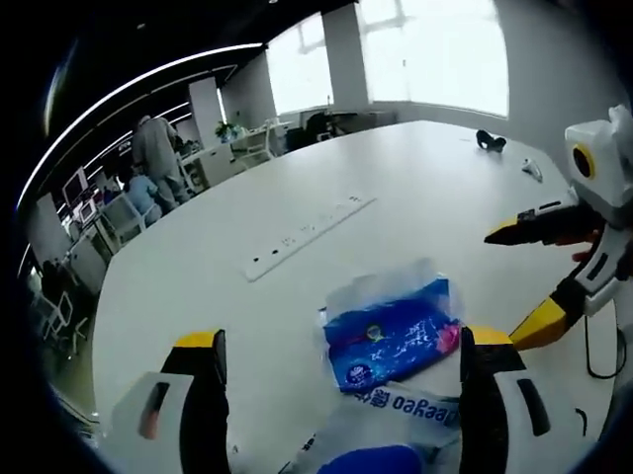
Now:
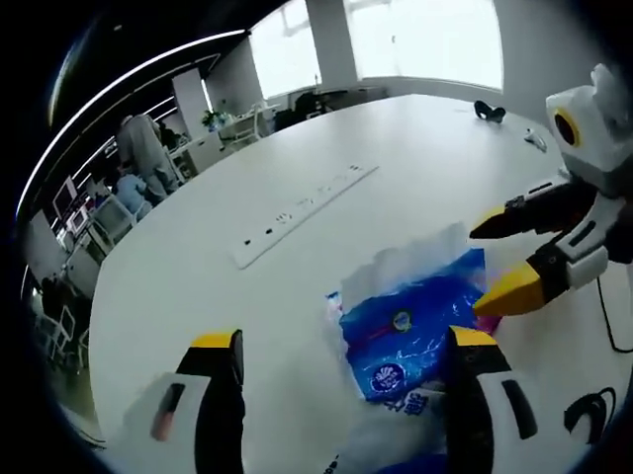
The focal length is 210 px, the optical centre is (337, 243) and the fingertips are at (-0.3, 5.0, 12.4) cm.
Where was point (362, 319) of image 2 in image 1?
[342, 327]
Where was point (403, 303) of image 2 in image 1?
[375, 318]
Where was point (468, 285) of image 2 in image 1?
[434, 309]
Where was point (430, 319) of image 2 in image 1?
[398, 333]
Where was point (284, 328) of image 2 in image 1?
[281, 331]
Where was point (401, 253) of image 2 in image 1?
[378, 279]
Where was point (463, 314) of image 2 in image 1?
[428, 331]
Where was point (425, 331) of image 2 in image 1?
[393, 341]
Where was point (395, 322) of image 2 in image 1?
[368, 332]
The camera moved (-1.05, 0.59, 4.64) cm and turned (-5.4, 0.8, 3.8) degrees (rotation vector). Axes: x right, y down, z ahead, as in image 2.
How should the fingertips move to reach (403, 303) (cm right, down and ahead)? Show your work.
Same point in image 1: (375, 318)
Lens distortion: small
With the camera's turn undone = (375, 318) rotated by (5.4, -0.8, -3.8) degrees = (375, 294)
Parallax in x = 375 - 403 = -28 px
Pixels from centre = 375 - 337 = 38 px
Depth = (focal length * move right - pixels from centre * move ahead) / parallax = (210 * (-1.05) - 38 * 4.64) / (-28) = (-220.5 - 176.32) / (-28) = -396.82 / (-28) = 14.2 cm
Right of the camera: about 4.7 cm
Down from the camera: about 4.3 cm
From the fingertips = (right, down, depth) - fingertips = (4.7, 4.3, 14.2) - (-0.3, 5.0, 12.4) = (5.0, -0.7, 1.8) cm
Would closing now pinch that exact spot? no
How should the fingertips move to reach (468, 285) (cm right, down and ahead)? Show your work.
Same point in image 1: (434, 309)
Lens distortion: too large to triangulate
Depth by eye: about 14.6 cm
Right of the camera: about 10.8 cm
Down from the camera: about 3.5 cm
From the fingertips = (right, down, depth) - fingertips = (10.8, 3.5, 14.6) - (-0.3, 5.0, 12.4) = (11.1, -1.5, 2.2) cm
Would closing now pinch that exact spot? no
